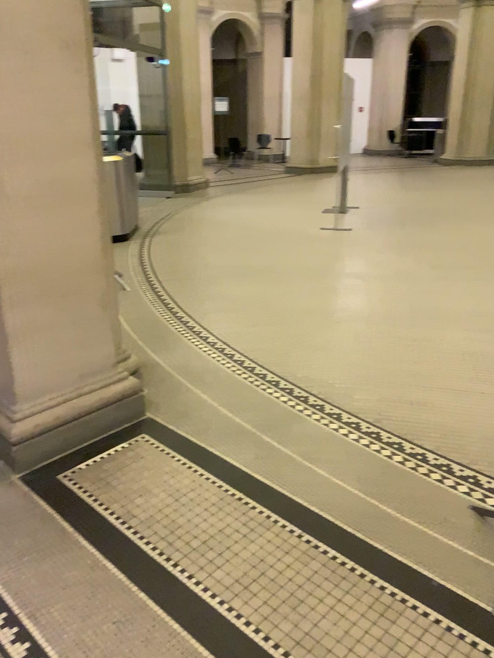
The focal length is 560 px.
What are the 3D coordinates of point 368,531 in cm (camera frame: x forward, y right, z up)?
(218, 47, -78)

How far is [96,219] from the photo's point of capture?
2.61m

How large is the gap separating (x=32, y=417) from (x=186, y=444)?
0.72 meters

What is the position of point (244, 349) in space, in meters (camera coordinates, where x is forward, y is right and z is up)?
(3.85, -0.02, -0.14)

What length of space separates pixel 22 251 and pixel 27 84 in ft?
2.20

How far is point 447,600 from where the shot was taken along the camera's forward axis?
187 cm

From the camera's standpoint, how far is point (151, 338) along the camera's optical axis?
4.05 m

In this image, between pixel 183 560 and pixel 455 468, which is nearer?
pixel 183 560

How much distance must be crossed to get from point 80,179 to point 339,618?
6.64ft

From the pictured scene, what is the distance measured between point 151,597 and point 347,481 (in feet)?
3.25

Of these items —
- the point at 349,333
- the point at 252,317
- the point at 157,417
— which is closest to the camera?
the point at 157,417

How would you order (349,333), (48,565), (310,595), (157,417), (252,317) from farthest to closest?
1. (252,317)
2. (349,333)
3. (157,417)
4. (48,565)
5. (310,595)

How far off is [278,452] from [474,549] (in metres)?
0.95

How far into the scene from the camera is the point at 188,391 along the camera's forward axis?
329 cm

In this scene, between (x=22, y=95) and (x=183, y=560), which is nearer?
(x=183, y=560)

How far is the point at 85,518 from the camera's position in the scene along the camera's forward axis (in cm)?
225

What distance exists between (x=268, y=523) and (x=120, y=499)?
628 millimetres

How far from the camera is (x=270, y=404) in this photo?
3.14m

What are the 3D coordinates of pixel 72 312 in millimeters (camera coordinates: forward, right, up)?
(2642, -821, 80)

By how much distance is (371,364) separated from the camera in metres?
3.59

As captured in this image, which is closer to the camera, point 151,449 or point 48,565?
point 48,565

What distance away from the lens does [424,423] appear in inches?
115

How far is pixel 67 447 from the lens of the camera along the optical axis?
106 inches
